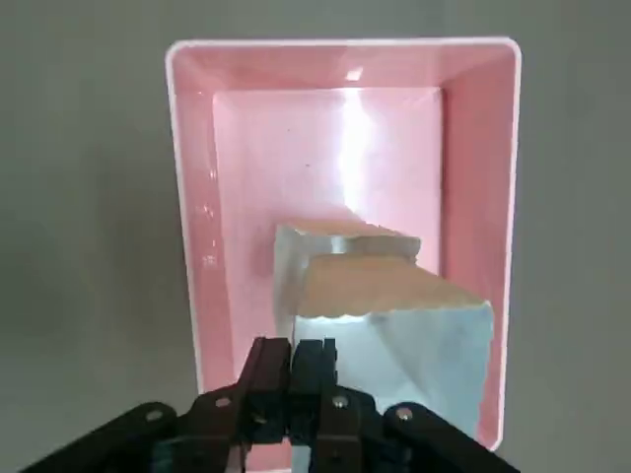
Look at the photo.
[INFO] greater camera distance (the pink tray at x=193, y=198, the spot at pixel x=124, y=337): The spot at pixel x=124, y=337
[INFO] the pink tray at x=193, y=198 to the spot at pixel x=273, y=192 straight line: 9.5 cm
[INFO] the spot at pixel x=516, y=408 vs the spot at pixel x=130, y=118 nearer: The spot at pixel x=130, y=118
[INFO] nearer the camera, the spot at pixel x=151, y=171 or the spot at pixel x=527, y=424: The spot at pixel x=151, y=171
[INFO] distance the spot at pixel x=151, y=171 to the spot at pixel x=516, y=408: 45.7 cm
[INFO] viewer distance to the spot at pixel x=273, y=192: 36.0 cm
[INFO] est. distance the spot at pixel x=130, y=118 to the spot at pixel x=427, y=216: 29.0 cm
[INFO] depth at the spot at pixel x=427, y=216: 37.7 cm
